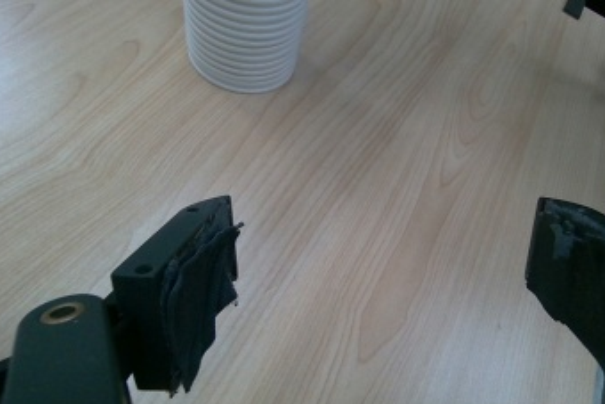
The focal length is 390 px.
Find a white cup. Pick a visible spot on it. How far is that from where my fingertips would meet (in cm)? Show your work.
Where the fingertips would meet: pixel (377, 220), depth ≈ 11.2 cm
White cup: pixel (242, 31), depth ≈ 21.4 cm
Ahead = object depth − fingertip depth = 21.4 − 11.2 = 10.2 cm
Right of the fingertips ≈ -6.6 cm
Down from the fingertips ≈ -10.4 cm
Total distance = √(ahead² + right² + down²) = √(10.2² + (-6.6)² + (-10.4)²) = 16.0 cm
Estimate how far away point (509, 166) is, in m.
0.285
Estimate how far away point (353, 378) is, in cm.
18.7
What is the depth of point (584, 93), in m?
0.356
